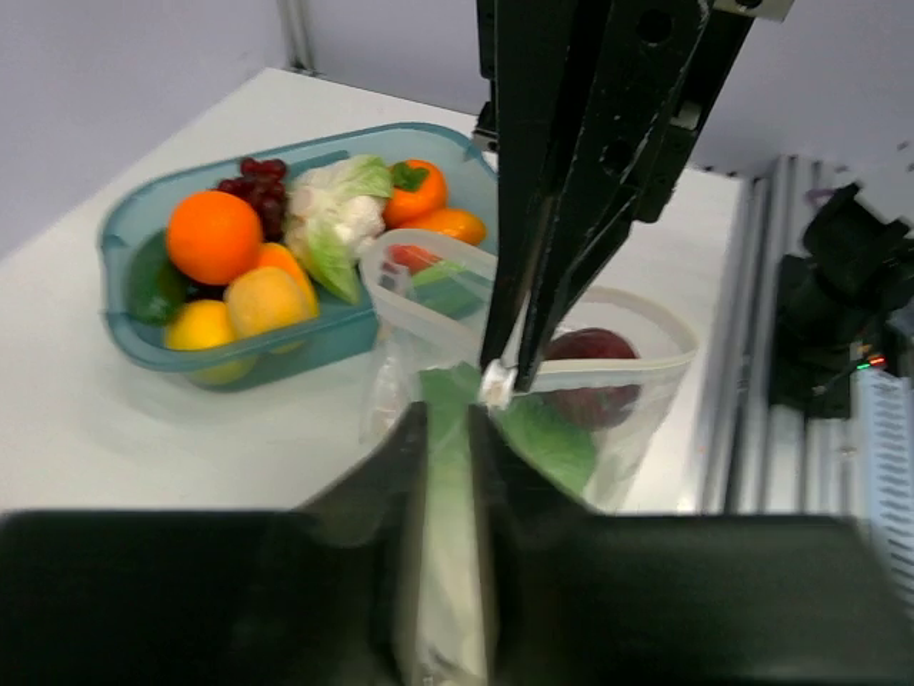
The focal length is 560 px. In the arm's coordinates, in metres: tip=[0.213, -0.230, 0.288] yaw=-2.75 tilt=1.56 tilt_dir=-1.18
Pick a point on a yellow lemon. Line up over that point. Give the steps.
Yellow lemon: pixel (264, 299)
Going straight down, the gripper lands at: (455, 651)
Offset right in the picture ≈ -0.145 m
Offset up in the picture ≈ 0.217 m
Picture right, in the arm's axes = (cos(yaw), sin(yaw)) = (cos(-2.75), sin(-2.75)) = (-0.924, -0.382)
Picture up, in the arm's axes = (-sin(yaw), cos(yaw)) = (0.382, -0.924)
Move = offset right · picture right + offset up · picture up = -0.145 · (-0.924, -0.382) + 0.217 · (0.382, -0.924) = (0.217, -0.145) m
New position = tip + move = (0.213, -0.230) + (0.217, -0.145) = (0.430, -0.375) m
Length of the move = √(0.217² + (-0.145)²) = 0.261 m
Lined up already (within 0.02 m)? 0.261 ≥ 0.02, so no
